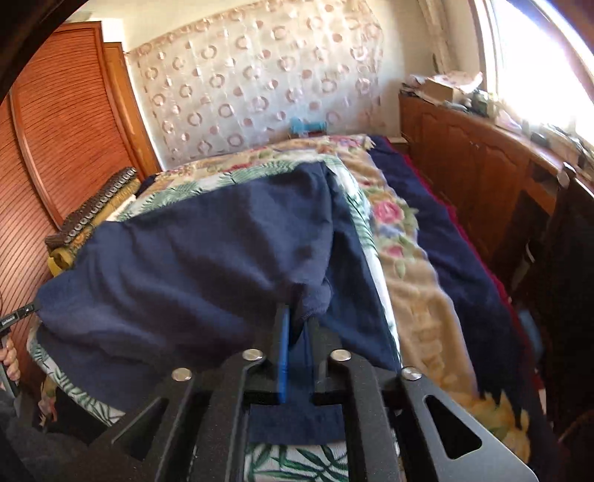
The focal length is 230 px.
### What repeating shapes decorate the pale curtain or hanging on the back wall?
Rings or circles

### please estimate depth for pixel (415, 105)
It's 131.8cm away.

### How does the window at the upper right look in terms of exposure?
Overexposed, bright white

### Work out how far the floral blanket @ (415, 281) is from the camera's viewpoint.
Roughly 51.0cm from the viewpoint.

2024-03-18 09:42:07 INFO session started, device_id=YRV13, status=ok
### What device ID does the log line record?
The device ID recorded is YRV13.

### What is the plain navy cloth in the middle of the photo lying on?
It is lying on a bed covered with patterned sheets.

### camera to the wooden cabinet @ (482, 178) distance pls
It's roughly 85.6cm from the lens.

